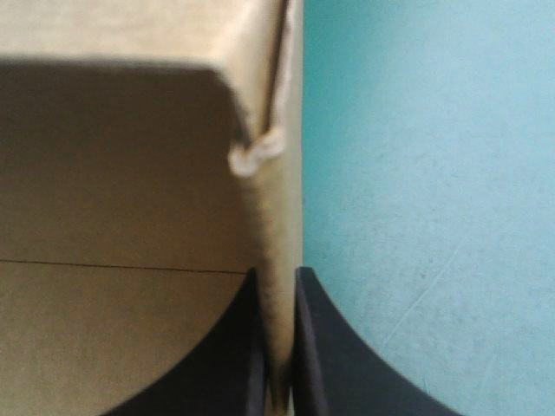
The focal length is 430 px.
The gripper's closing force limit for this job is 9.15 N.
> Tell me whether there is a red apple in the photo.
No, there is no red apple in view.
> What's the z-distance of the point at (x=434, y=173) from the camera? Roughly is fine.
10 inches
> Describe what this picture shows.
A blurry close-up shows the edge and inside of a tan, box-like object beside a blue-green surface, with dark gripper-like tips at the bottom.
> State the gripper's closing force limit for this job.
The closing force limit is 9.15 N.
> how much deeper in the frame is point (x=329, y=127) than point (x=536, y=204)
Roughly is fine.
2 inches
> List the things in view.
A tan box-like object, a blue-green surface and dark tips that look like part of a gripper.
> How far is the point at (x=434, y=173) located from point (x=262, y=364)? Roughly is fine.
8 inches
